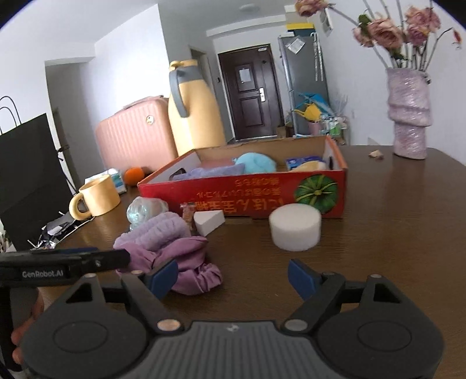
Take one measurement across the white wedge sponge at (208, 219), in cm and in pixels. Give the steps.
Actual span ≈ 3.2 cm
Edge pixels: (208, 211), (210, 233)
Span in pixels = √((210 − 208)² + (233 − 211)²) = 22 px
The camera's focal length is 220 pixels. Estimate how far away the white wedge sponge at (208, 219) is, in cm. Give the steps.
Distance = focal length × actual span ÷ span in pixels = 220 × 3.2 ÷ 22 = 32.0 cm
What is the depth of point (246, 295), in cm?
19.7
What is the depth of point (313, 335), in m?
0.056
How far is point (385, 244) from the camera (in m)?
0.208
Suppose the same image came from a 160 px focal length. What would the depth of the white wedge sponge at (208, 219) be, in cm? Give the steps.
Distance = focal length × actual span ÷ span in pixels = 160 × 3.2 ÷ 22 = 23.3 cm
